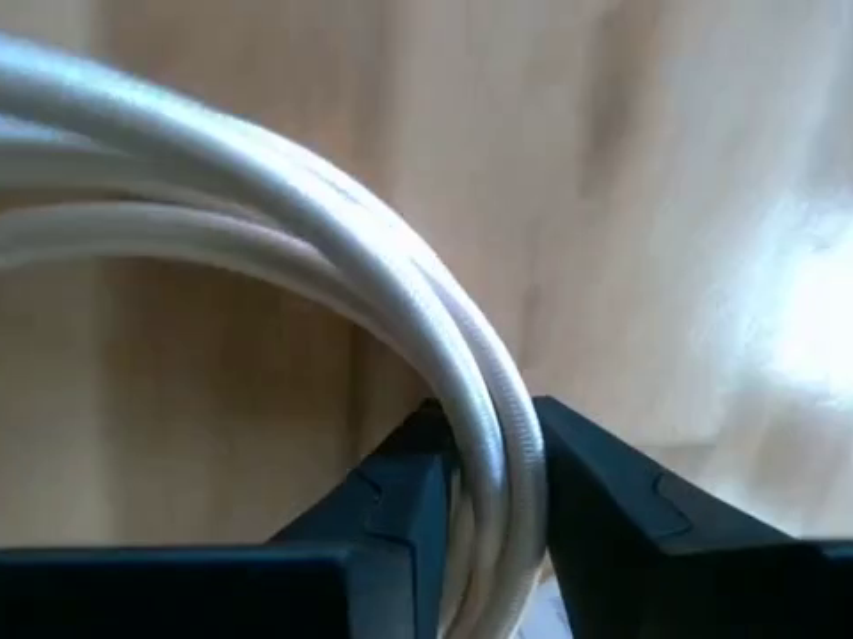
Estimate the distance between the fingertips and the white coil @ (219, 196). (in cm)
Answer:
6.3 cm.
